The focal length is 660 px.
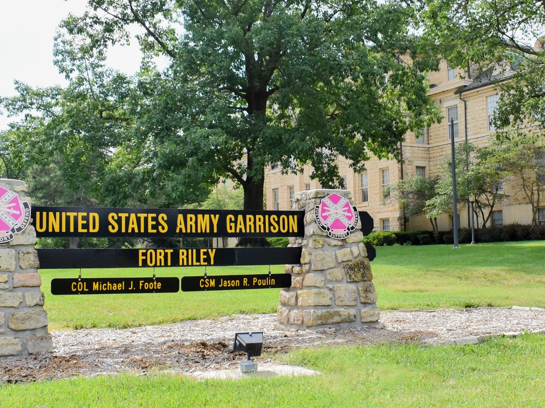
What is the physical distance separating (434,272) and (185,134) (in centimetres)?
913

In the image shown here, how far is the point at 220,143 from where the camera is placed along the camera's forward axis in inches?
822

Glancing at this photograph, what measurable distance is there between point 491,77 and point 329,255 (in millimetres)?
29184

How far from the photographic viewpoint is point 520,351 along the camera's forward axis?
6.50 metres

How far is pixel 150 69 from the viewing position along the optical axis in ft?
87.1

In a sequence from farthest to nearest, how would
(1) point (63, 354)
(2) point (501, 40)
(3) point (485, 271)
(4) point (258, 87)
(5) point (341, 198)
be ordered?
(4) point (258, 87) → (2) point (501, 40) → (3) point (485, 271) → (5) point (341, 198) → (1) point (63, 354)

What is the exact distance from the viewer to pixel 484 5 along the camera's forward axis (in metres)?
21.2

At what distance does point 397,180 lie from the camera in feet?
126

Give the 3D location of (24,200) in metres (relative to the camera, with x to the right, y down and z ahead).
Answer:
(-2.57, -0.03, 7.43)

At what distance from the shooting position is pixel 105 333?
9.46 metres

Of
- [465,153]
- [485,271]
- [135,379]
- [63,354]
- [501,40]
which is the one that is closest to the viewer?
[135,379]

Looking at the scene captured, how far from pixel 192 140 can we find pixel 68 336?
41.3ft

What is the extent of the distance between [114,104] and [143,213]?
1826 cm

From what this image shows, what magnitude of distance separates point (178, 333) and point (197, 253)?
4.32 feet

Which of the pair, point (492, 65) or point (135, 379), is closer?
point (135, 379)

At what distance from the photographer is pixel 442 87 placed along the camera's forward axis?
1548 inches

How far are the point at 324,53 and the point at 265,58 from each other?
3.47 meters

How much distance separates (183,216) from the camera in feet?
27.4

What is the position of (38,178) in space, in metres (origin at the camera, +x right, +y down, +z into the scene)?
(-14.98, -1.64, 45.68)

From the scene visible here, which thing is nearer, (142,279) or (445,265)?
(142,279)

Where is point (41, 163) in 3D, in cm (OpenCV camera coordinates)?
(-839, -147, 2592)

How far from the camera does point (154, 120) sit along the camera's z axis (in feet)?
72.6
